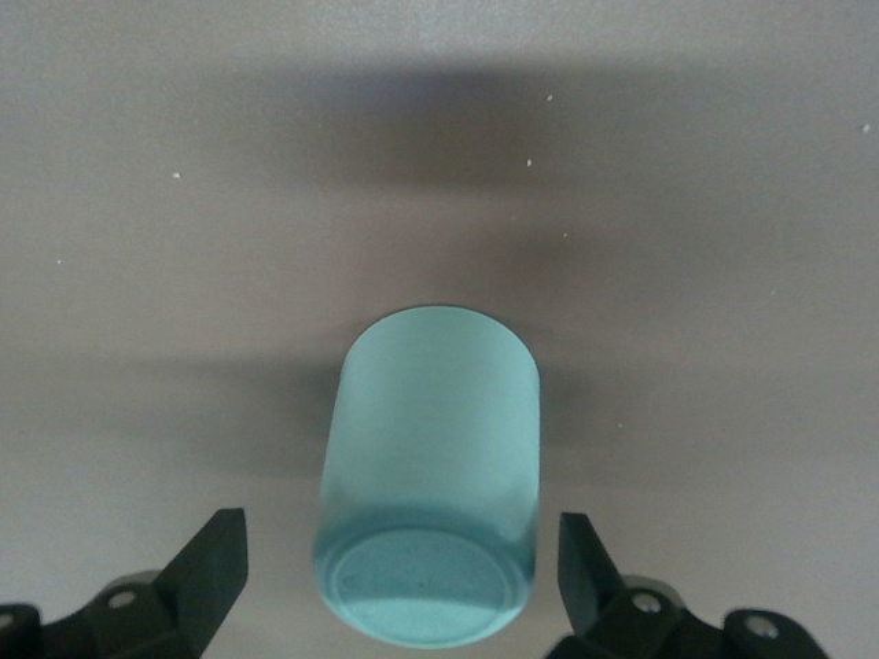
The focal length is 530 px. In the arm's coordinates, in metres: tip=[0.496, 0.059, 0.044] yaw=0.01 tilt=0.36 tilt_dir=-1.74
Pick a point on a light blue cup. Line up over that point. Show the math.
Light blue cup: pixel (426, 541)
Spot straight below the gripper: (407, 525)
Gap right in the picture ≈ 0.009 m
Gap up in the picture ≈ 0.030 m, ignoring height (the point only appears below the landing spot because of the viewpoint)
Picture right, in the arm's axes = (cos(yaw), sin(yaw)) = (cos(0.01), sin(0.01)) = (1.000, 0.010)
Picture up, in the arm's axes = (-sin(yaw), cos(yaw)) = (-0.010, 1.000)
Move = gap right × picture right + gap up × picture up = 0.009 × (1.000, 0.010) + 0.030 × (-0.010, 1.000) = (0.009, 0.030) m
New position = tip + move = (0.496, 0.059) + (0.009, 0.030) = (0.505, 0.089) m
Distance to move = √(0.009² + 0.030²) = 0.031 m
Lined up before moving (within 0.02 m)? 0.031 ≥ 0.02, so no
